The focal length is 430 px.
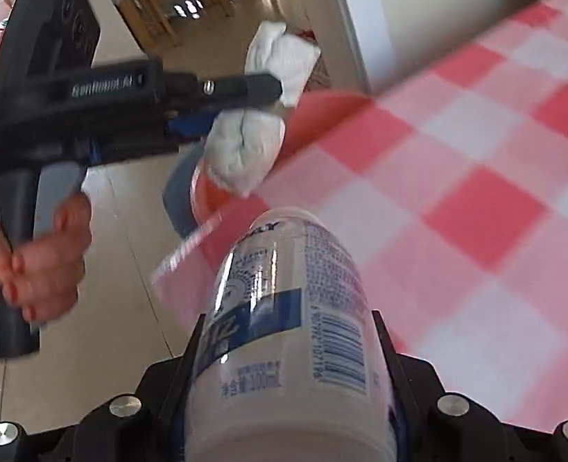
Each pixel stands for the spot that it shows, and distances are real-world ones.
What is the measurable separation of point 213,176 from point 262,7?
7.346 ft

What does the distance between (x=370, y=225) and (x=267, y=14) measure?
211.6 centimetres

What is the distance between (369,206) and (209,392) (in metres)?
0.19

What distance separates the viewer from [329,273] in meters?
0.11

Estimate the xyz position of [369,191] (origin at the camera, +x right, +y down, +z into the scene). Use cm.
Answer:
(5.4, -2.5, 26.1)

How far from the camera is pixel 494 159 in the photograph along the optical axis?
0.24 metres

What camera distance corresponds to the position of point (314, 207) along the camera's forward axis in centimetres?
27.1

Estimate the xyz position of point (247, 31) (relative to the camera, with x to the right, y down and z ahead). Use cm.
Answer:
(-18.5, -100.3, 197.2)

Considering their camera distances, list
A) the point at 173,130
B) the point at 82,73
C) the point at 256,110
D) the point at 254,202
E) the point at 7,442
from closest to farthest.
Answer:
the point at 7,442
the point at 82,73
the point at 256,110
the point at 173,130
the point at 254,202

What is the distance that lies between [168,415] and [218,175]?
162 millimetres

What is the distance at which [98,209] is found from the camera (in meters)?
1.46

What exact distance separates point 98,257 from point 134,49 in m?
1.41

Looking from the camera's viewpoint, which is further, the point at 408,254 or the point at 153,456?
the point at 408,254

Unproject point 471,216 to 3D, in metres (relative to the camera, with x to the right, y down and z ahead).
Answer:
(0.105, -0.007, 0.222)

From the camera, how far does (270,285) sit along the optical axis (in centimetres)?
10.5

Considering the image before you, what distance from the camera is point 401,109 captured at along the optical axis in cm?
29.7

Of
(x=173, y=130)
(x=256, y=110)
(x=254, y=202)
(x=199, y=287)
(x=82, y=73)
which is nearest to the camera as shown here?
(x=82, y=73)

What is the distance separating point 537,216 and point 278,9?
85.83 inches

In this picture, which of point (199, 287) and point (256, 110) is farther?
point (199, 287)

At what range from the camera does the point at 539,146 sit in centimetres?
23.0

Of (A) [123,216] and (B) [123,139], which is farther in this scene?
(A) [123,216]

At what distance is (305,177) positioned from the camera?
290 millimetres

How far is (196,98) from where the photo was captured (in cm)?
19.4
